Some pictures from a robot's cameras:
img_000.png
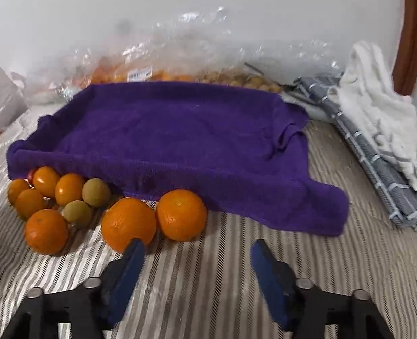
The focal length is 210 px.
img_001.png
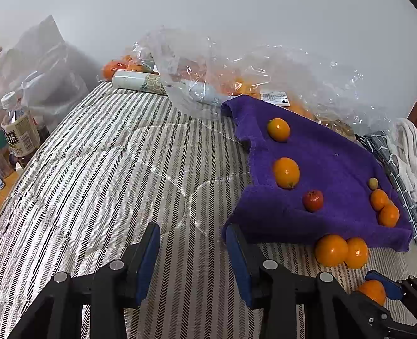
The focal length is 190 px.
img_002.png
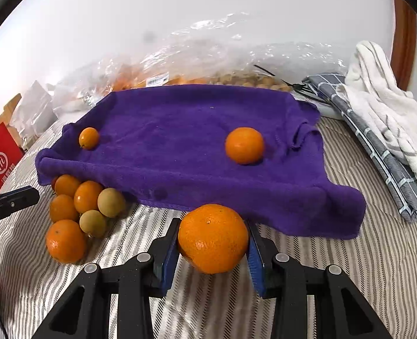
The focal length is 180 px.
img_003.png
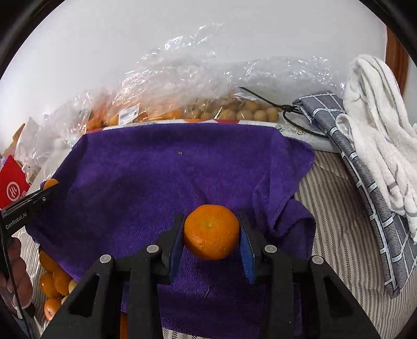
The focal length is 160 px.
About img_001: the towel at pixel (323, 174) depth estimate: 247 millimetres.
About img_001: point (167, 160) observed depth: 192 millimetres.
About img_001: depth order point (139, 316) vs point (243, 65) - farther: Point (243, 65).
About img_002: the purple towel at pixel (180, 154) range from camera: 201 millimetres.
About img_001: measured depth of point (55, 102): 286 millimetres.
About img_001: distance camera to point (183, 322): 95 millimetres.
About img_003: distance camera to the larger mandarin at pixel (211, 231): 93 millimetres.
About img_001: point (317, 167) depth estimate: 255 millimetres.
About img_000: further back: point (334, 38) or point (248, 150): Point (334, 38).
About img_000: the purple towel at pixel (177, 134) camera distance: 255 millimetres.
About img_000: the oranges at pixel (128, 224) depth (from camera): 130 millimetres.
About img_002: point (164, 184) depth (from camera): 137 millimetres.
